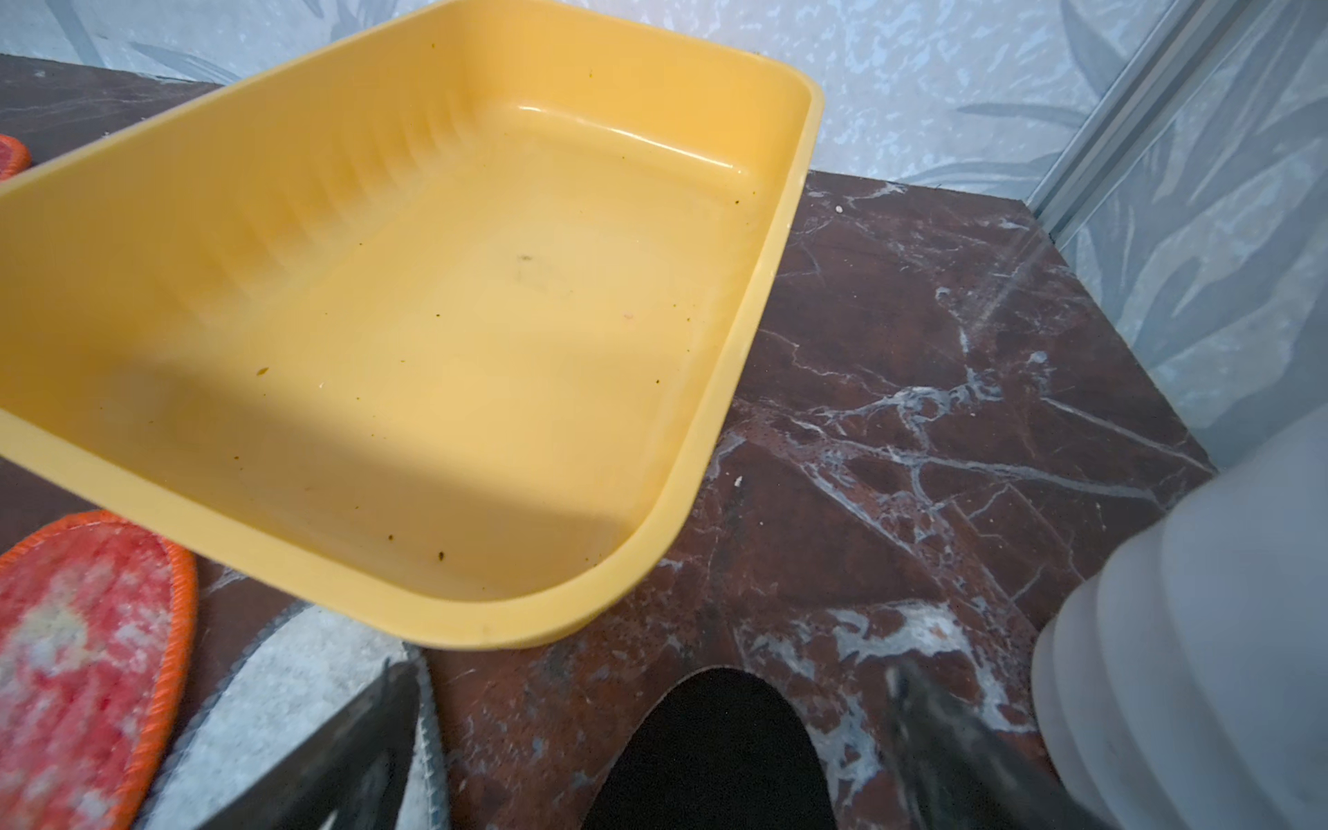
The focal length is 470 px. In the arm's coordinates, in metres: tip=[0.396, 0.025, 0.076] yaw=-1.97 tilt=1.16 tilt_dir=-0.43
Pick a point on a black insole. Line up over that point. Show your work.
Black insole: pixel (711, 756)
Going straight down, the gripper lands at: (631, 733)
Error right in the image ≈ 0.025 m
Error up in the image ≈ -0.005 m
Image right, in the arm's axes = (cos(yaw), sin(yaw)) = (cos(-1.97), sin(-1.97)) = (-0.389, -0.921)
Image up, in the arm's axes = (-sin(yaw), cos(yaw)) = (0.921, -0.389)
Move = error right × image right + error up × image up = 0.025 × (-0.389, -0.921) + (-0.005) × (0.921, -0.389) = (-0.014, -0.021) m
New position = tip + move = (0.396, 0.025) + (-0.014, -0.021) = (0.382, 0.004) m
Length of the move = √((-0.014)² + (-0.021)²) = 0.025 m
Already lined up (within 0.02 m)? 0.025 ≥ 0.02, so no
